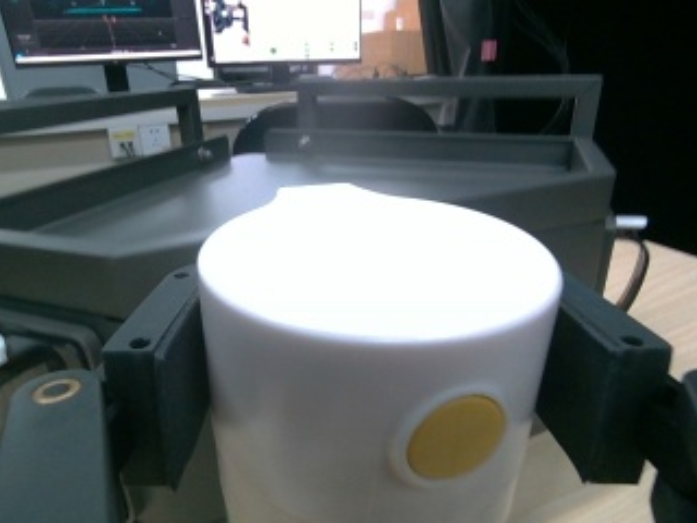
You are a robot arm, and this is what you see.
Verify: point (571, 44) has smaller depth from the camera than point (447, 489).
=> no
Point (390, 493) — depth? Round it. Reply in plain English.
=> The camera is 7cm from point (390, 493).
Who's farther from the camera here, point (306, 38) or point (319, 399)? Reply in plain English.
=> I'd go with point (306, 38).
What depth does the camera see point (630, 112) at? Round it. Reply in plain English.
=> It's roughly 132cm from the lens.
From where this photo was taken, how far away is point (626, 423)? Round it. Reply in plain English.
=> It's roughly 8cm from the lens.
